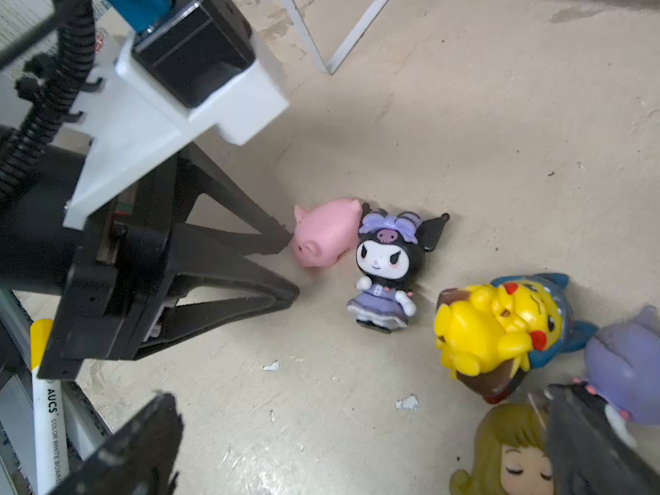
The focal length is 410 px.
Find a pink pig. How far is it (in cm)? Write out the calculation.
Pixel: (328, 225)
Edges: (327, 203), (327, 266)
Size in the image = 266 − 203 = 63 px
Physical size ≈ 3.5 cm
Distance from the camera = focal length × physical size / size in the image = 410 × 3.5 / 63 = 22.8 cm
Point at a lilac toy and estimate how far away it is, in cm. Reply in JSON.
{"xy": [651, 374], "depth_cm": 14.4}
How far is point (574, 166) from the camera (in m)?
0.230
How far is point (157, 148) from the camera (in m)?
0.139
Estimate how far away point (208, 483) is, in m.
0.211
